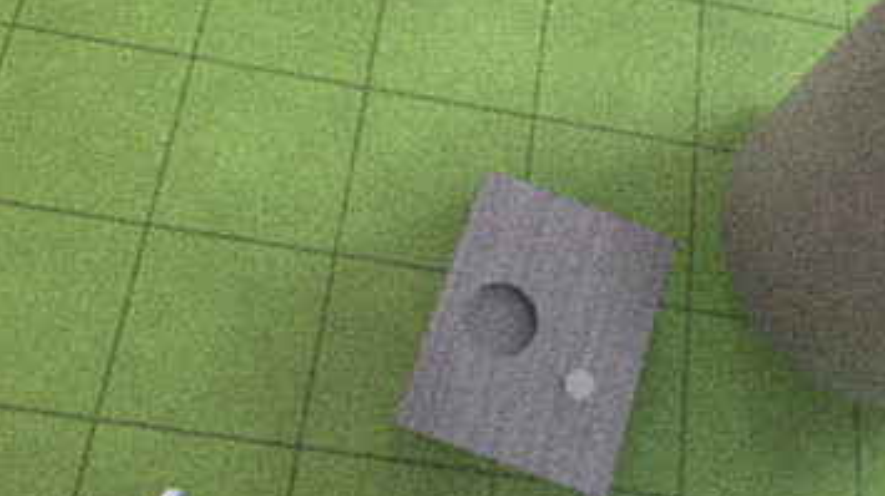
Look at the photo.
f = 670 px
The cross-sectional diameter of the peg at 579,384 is 0.7 cm.
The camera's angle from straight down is 13°.
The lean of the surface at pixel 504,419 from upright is 90°.
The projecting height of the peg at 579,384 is 0.6 cm.
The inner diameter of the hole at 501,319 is 1.9 cm.
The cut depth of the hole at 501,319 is 0.9 cm.
